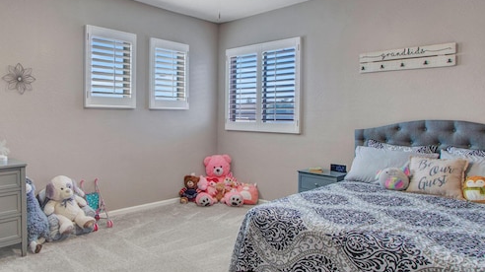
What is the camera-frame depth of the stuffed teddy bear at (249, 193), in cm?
486.1
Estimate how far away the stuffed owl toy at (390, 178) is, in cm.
314.6
